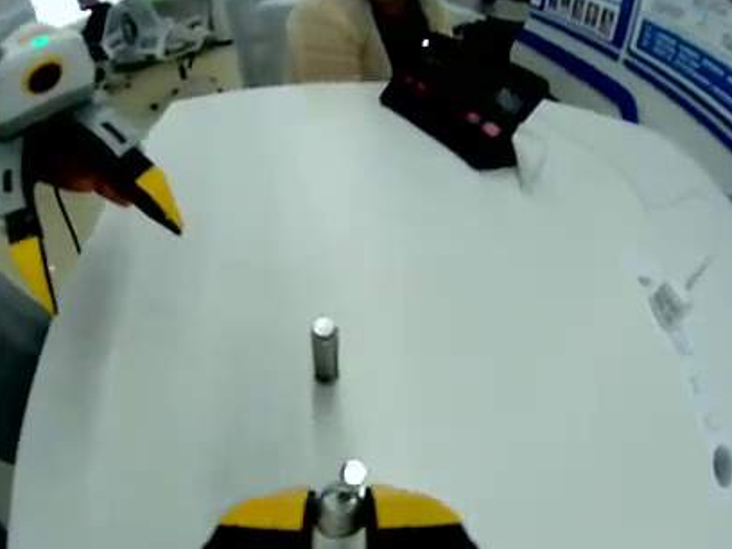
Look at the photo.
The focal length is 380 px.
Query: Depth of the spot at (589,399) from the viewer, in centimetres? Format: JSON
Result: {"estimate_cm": 24}
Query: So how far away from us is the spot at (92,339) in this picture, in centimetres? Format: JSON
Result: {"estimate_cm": 24}
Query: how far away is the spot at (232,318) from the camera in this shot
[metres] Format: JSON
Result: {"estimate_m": 0.27}
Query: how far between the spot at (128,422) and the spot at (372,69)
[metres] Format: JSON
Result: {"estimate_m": 0.75}
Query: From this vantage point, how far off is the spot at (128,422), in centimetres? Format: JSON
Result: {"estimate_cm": 20}
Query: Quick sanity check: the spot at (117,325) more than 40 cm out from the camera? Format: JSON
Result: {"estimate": false}
